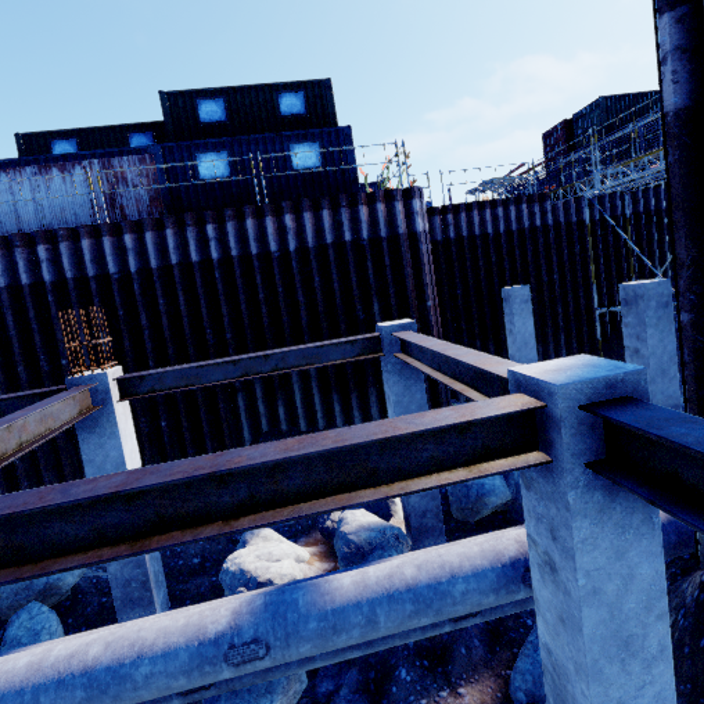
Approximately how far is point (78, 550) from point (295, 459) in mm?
1305

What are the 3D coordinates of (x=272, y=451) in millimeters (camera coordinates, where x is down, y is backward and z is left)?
(580, -2689, 469)

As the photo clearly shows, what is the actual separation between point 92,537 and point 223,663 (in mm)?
2897

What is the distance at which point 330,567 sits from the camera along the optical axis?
8530 mm

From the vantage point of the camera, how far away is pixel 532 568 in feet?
11.1

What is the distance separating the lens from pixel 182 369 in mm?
7414

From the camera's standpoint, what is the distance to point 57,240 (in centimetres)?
1090

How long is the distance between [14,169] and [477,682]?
16276mm

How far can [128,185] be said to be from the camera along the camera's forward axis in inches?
518

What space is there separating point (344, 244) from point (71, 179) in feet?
27.5

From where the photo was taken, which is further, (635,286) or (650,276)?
(650,276)

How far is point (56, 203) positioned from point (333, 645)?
45.6ft

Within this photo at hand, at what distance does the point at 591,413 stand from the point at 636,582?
1225mm

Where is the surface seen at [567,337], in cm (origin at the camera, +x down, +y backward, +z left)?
(-63, -1754, -865)

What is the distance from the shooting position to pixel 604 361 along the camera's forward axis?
2.96 metres

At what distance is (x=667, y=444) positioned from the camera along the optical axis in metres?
2.20

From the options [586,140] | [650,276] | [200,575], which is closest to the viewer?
[200,575]

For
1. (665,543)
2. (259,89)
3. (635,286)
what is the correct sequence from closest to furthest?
(665,543) < (635,286) < (259,89)

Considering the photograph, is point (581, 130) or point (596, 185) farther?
point (581, 130)

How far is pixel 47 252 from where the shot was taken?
10.9 metres

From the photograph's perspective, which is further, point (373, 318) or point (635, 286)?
point (373, 318)

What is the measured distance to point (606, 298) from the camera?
1756 cm

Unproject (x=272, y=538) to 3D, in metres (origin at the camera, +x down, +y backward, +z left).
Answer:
(3.46, -8.55, 1.48)
